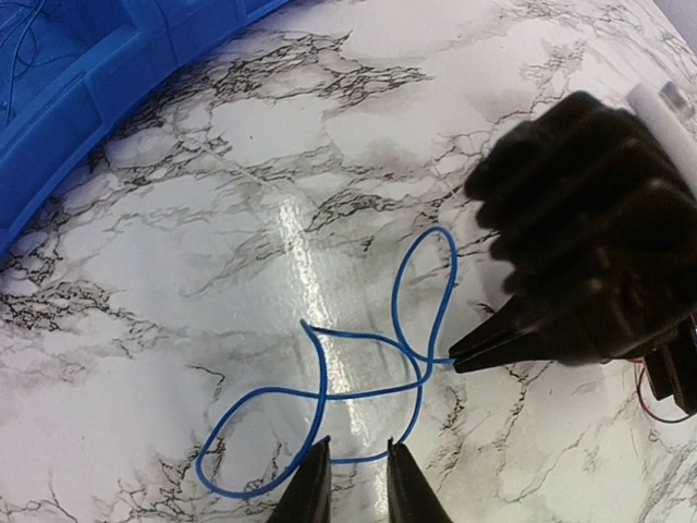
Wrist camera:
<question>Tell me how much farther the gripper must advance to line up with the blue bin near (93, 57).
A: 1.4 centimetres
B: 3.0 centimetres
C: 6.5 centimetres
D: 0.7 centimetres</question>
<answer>C: 6.5 centimetres</answer>
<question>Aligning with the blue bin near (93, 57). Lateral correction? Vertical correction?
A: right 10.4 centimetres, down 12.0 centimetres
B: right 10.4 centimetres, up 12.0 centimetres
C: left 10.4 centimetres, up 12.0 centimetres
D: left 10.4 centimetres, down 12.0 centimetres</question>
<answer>C: left 10.4 centimetres, up 12.0 centimetres</answer>
